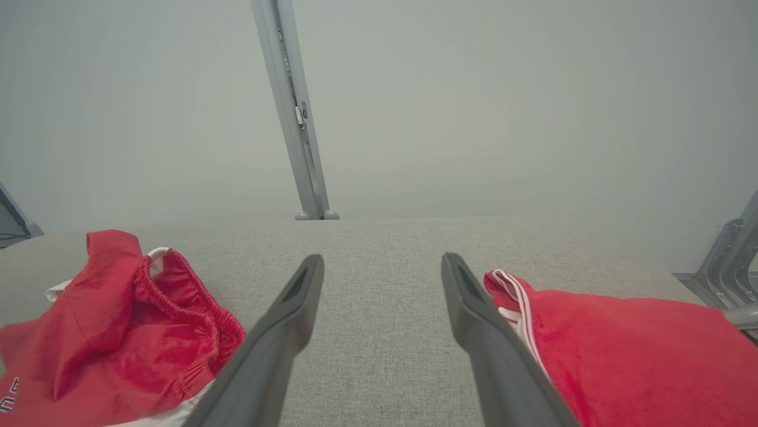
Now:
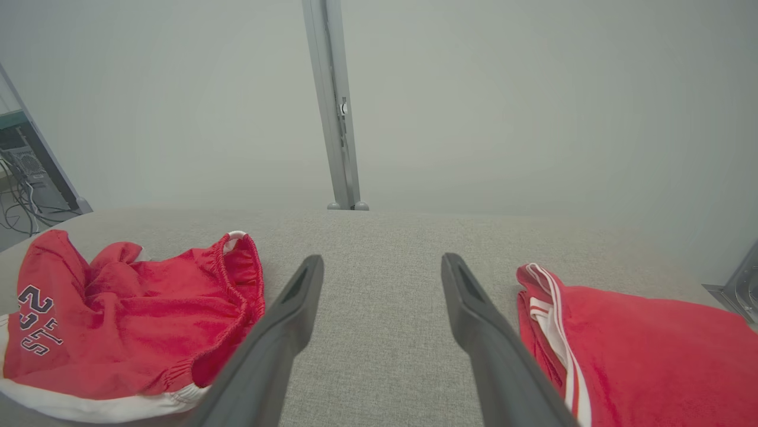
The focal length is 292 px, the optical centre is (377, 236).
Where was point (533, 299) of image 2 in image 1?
[500, 308]
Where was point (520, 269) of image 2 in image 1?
[486, 276]
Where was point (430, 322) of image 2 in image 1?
[391, 343]
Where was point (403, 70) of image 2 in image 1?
[363, 72]
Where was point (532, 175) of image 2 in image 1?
[500, 174]
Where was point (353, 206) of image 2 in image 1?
[322, 216]
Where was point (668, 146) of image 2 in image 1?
[631, 138]
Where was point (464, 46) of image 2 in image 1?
[423, 45]
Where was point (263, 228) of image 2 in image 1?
[214, 246]
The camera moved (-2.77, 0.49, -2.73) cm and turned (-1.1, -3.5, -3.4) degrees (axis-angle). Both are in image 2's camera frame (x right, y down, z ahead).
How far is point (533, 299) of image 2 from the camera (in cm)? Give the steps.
In image 1: (500, 308)
Lens distortion: small
With the camera's turn undone = (500, 308) rotated by (1.1, 3.5, 3.4) degrees = (516, 312)
Shift in x = 516 - 533 = -17 px
Pixels from centre = 516 - 377 = 139 px
Depth = (focal length × move right - pixels from centre × move ahead) / shift = (292 × (-2.77) - 139 × (-2.73)) / (-17) = (-808.84 - (-379.47)) / (-17) = -429.37 / (-17) = 25.3 cm
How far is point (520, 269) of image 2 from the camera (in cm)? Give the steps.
In image 1: (486, 276)
Lens distortion: small
With the camera's turn undone = (486, 276) rotated by (1.1, 3.5, 3.4) degrees = (504, 278)
Shift in x = 504 - 520 = -16 px
Pixels from centre = 504 - 377 = 127 px
Depth = (focal length × move right - pixels from centre × move ahead) / shift = (292 × (-2.77) - 127 × (-2.73)) / (-16) = (-808.84 - (-346.71)) / (-16) = -462.13 / (-16) = 28.9 cm
